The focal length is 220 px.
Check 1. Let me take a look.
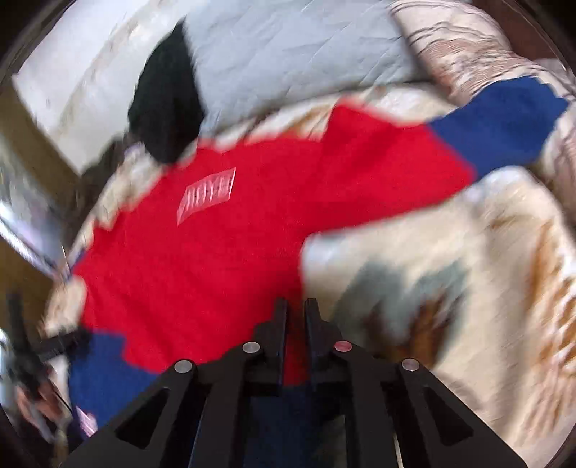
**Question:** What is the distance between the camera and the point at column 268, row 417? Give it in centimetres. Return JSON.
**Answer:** {"estimate_cm": 10}

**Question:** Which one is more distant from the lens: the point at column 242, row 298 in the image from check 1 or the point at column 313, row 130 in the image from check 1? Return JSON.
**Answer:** {"estimate": "point at column 313, row 130 in the image from check 1"}

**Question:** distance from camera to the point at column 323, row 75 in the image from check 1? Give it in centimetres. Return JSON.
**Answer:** {"estimate_cm": 28}

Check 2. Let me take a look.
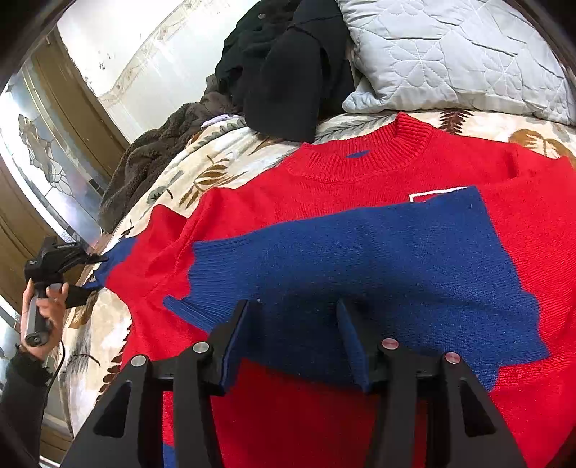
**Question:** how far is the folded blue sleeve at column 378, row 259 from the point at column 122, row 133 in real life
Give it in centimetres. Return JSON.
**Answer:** {"estimate_cm": 121}

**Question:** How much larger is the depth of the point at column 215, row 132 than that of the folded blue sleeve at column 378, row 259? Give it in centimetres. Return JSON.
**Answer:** {"estimate_cm": 32}

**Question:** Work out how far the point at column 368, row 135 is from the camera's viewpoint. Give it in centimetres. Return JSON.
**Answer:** {"estimate_cm": 20}

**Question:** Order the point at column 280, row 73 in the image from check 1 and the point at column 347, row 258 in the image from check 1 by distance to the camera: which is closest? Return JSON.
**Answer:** {"estimate": "point at column 347, row 258 in the image from check 1"}

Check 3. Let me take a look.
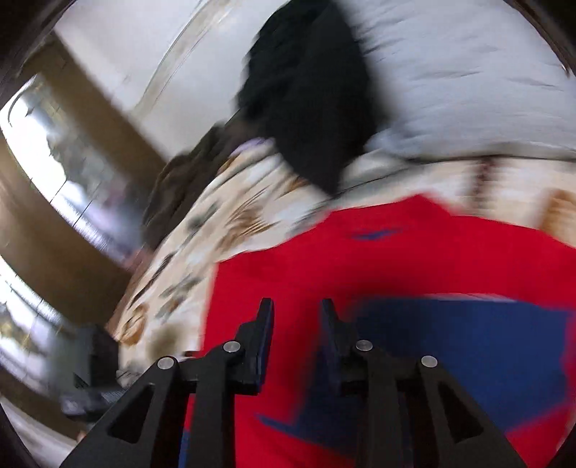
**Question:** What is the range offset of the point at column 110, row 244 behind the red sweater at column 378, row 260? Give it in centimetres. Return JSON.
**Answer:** {"estimate_cm": 57}

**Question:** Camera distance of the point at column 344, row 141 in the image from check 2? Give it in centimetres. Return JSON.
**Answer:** {"estimate_cm": 21}

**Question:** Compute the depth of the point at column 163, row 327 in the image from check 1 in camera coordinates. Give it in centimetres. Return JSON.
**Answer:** {"estimate_cm": 16}

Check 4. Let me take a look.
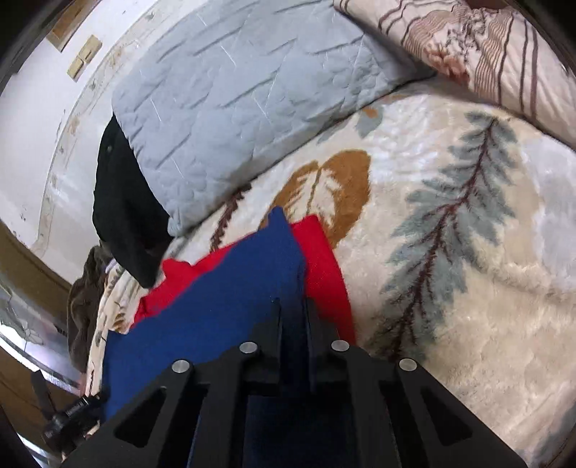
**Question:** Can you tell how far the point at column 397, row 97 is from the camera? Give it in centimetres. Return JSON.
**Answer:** {"estimate_cm": 20}

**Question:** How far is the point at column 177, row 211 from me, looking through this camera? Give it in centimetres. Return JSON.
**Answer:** {"estimate_cm": 29}

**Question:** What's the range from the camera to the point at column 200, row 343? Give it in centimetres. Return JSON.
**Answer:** {"estimate_cm": 14}

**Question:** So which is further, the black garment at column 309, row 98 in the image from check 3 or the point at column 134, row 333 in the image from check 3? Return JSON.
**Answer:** {"estimate": "point at column 134, row 333 in the image from check 3"}

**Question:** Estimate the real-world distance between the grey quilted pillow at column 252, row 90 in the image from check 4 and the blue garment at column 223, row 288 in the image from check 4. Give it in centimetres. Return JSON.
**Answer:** {"estimate_cm": 23}

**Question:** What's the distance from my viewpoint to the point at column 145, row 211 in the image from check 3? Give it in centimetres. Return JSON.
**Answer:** {"estimate_cm": 62}

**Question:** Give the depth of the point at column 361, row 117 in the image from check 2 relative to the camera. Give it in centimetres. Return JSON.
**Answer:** {"estimate_cm": 27}

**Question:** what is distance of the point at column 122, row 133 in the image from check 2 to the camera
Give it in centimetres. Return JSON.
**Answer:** {"estimate_cm": 74}

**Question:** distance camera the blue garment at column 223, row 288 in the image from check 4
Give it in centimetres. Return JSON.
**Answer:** {"estimate_cm": 16}

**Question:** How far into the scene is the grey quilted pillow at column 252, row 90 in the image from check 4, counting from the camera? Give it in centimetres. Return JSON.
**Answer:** {"estimate_cm": 22}

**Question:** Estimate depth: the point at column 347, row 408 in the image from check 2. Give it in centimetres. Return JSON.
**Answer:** {"estimate_cm": 8}

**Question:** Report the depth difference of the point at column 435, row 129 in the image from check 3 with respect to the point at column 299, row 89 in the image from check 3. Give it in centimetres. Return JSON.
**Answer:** {"estimate_cm": -5}

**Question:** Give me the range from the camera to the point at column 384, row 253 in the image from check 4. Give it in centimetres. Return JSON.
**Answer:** {"estimate_cm": 12}

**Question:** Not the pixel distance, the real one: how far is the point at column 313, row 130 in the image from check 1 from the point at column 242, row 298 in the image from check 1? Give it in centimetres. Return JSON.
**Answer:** {"estimate_cm": 22}

